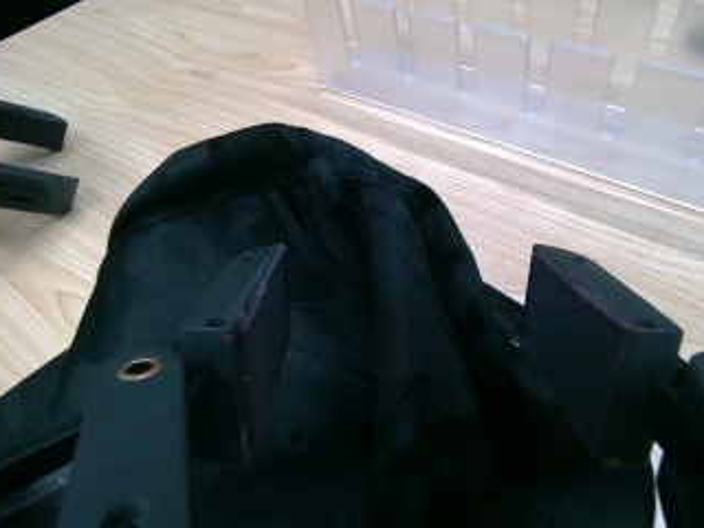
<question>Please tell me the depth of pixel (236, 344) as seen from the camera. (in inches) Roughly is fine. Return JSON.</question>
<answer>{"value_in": 3}</answer>
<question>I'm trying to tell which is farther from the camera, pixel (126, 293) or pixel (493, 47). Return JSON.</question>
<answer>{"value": "pixel (493, 47)"}</answer>
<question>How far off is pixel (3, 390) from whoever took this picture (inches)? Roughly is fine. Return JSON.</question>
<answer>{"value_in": 9}</answer>
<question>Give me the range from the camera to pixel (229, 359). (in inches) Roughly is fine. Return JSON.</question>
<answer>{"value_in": 3}</answer>
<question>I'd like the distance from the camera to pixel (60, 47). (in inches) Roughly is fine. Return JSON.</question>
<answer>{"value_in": 17}</answer>
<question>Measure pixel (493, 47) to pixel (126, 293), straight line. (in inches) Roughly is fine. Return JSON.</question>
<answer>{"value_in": 8}</answer>
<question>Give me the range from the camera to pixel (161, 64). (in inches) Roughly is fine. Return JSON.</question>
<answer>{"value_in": 15}</answer>
